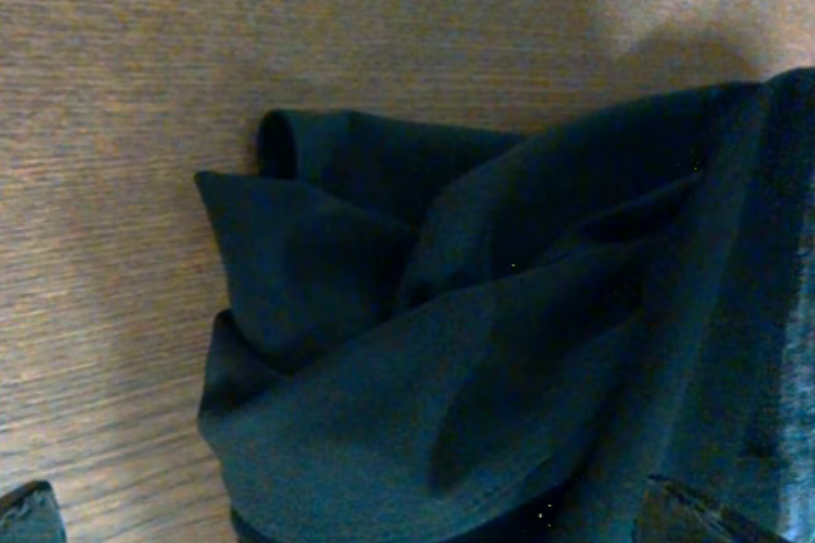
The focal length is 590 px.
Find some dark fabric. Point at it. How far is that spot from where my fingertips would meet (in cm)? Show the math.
Where the fingertips would meet: at (348, 511), depth ≈ 9.5 cm
Dark fabric: at (500, 336), depth ≈ 14.4 cm
Ahead = object depth − fingertip depth = 14.4 − 9.5 = 4.9 cm
Right of the fingertips ≈ 3.6 cm
Down from the fingertips ≈ -2.5 cm
Straight-line distance = √(ahead² + right² + down²) = √(4.9² + 3.6² + (-2.5)²) = 6.6 cm
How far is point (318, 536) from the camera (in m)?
0.131
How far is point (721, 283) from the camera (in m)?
0.149
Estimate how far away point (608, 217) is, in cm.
16.7
